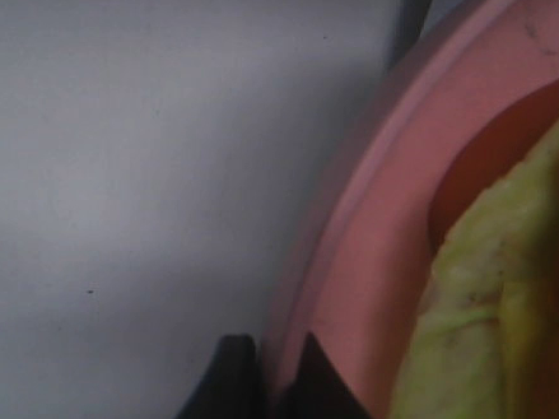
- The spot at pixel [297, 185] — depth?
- About 0.245m
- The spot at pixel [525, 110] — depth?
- About 0.132m
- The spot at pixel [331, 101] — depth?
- About 0.247m
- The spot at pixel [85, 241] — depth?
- About 0.204m
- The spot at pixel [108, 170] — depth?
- About 0.204m
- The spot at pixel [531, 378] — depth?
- About 0.126m
